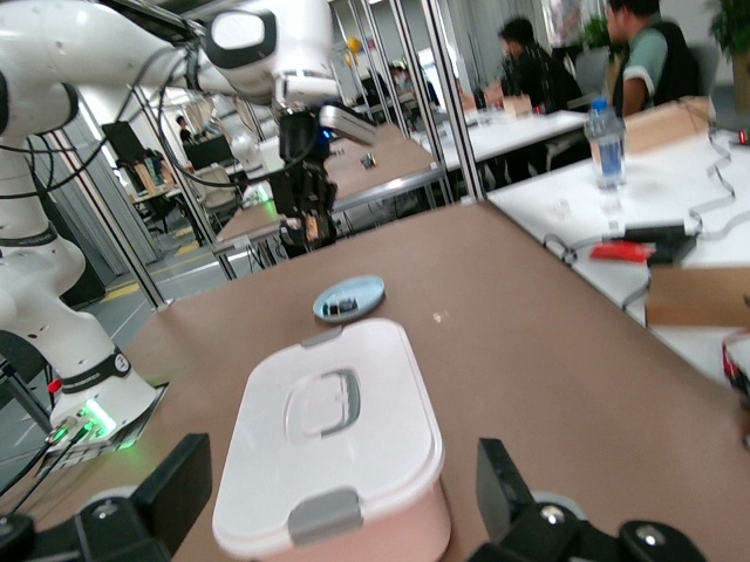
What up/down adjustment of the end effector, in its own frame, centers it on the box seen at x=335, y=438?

Shift 134 millimeters down.

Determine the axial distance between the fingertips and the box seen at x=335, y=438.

287 millimeters or so.

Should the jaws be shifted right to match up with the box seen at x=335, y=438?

nope

